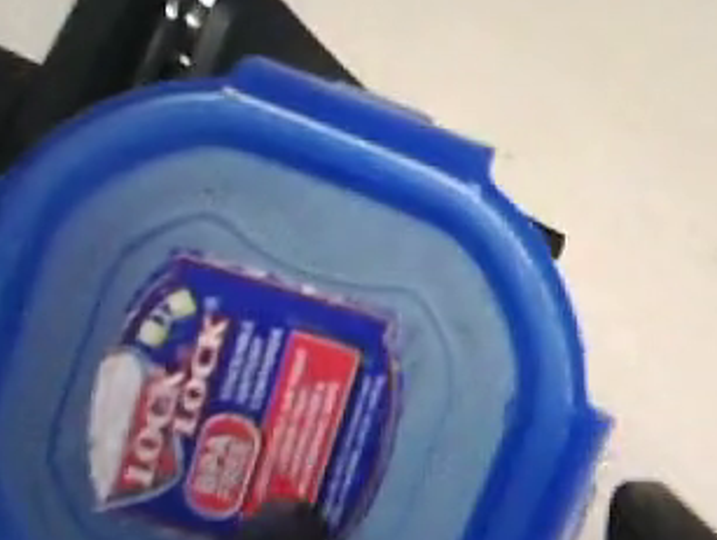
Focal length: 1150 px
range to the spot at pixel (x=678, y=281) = 36.3 cm
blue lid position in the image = (x=421, y=309)
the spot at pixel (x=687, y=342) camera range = 36.0 cm
